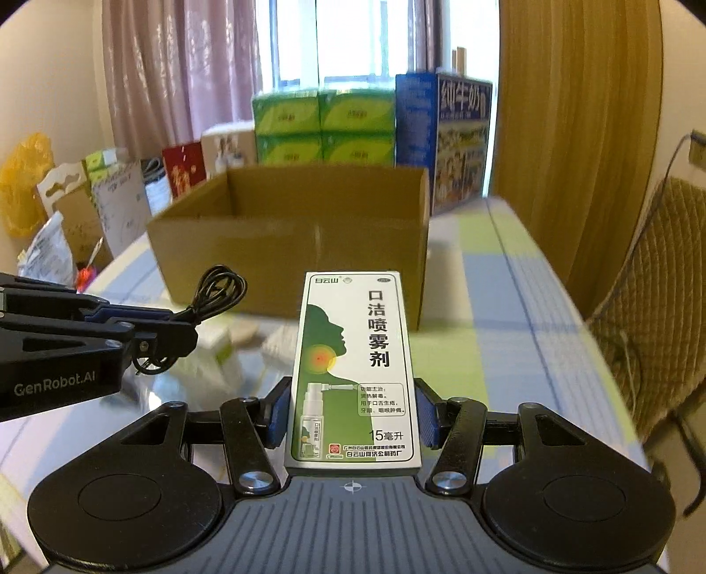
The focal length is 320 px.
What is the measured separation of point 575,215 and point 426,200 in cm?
62.8

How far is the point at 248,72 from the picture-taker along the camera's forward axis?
122.6 cm

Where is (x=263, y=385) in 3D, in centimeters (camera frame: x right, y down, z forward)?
(-8.7, 7.9, 31.3)

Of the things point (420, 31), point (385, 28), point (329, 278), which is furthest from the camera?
point (385, 28)

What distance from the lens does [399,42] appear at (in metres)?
1.231

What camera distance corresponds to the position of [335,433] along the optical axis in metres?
0.119

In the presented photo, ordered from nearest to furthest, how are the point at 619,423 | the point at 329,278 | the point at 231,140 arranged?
1. the point at 329,278
2. the point at 619,423
3. the point at 231,140

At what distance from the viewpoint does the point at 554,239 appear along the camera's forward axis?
0.744m

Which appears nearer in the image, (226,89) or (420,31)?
(420,31)

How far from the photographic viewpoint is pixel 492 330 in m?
0.363

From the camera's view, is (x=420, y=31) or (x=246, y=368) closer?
(x=246, y=368)

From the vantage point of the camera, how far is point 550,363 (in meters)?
0.315

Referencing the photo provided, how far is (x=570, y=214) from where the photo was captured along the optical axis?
69.5 centimetres

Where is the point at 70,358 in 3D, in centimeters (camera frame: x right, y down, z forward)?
(-8.4, 1.6, 7.2)

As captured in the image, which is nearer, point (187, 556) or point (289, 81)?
point (187, 556)

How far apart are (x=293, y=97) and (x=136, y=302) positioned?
0.438 m

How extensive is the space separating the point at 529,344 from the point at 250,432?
35.1 cm

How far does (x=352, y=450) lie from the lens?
0.115m

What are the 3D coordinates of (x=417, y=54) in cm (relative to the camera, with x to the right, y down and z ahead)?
(28.3, -107.4, 109.5)

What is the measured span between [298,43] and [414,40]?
0.623 meters

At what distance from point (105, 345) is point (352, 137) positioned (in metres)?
0.559

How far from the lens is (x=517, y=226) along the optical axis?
580mm

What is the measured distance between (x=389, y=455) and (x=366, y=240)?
22.1cm
